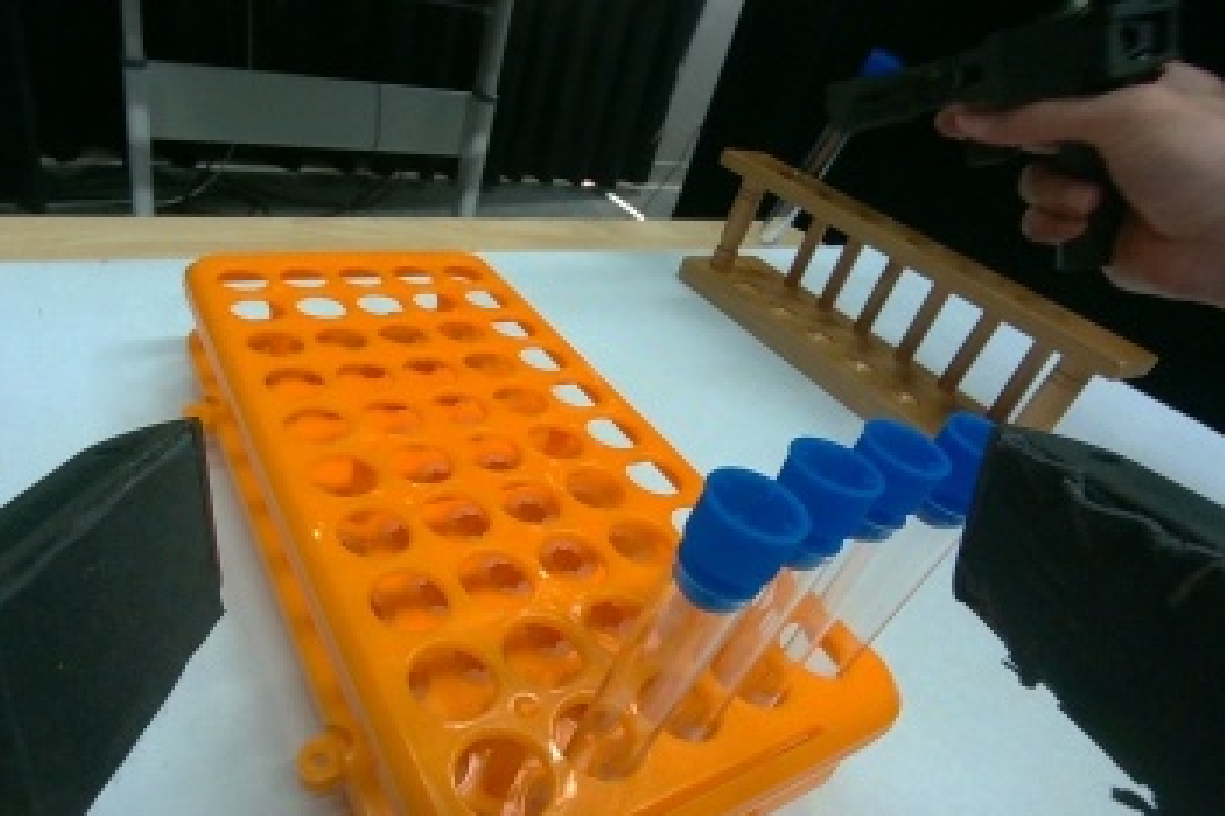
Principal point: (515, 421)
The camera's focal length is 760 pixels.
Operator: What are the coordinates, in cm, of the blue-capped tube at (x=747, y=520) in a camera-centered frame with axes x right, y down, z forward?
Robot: [3.6, 1.5, 11.7]
